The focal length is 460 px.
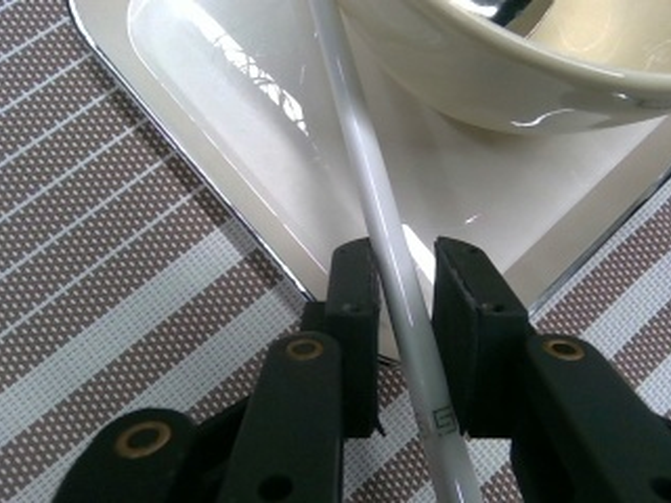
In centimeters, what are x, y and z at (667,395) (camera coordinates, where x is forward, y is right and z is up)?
(12.6, 9.7, -4.2)

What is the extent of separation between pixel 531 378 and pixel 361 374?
0.086ft

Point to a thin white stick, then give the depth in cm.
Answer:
(372, 200), 9.1 cm

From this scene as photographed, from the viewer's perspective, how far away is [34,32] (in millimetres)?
134

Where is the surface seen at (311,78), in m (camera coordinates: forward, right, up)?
(0.133, -0.007, 0.051)

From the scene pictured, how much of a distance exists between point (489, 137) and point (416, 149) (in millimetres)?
23

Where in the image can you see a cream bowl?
(590, 63)

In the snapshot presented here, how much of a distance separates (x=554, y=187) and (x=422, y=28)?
7.7 centimetres

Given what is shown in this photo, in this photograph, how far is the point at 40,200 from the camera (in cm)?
12.7

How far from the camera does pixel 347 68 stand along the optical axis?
0.310 ft

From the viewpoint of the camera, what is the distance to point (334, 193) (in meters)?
0.129

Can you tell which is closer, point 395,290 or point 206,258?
point 395,290

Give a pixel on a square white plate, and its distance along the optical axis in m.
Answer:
(235, 124), 0.131 m

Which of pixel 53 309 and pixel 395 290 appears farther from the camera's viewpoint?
pixel 53 309

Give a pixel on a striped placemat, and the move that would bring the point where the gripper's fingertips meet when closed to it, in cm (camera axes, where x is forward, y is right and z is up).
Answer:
(57, 263), offset (1.4, -9.0, 0.5)

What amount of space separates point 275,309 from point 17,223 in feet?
0.238

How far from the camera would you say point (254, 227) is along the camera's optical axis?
127 mm

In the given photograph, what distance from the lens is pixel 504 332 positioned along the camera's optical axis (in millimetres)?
71

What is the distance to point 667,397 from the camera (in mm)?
126

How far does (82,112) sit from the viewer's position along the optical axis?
0.430 feet
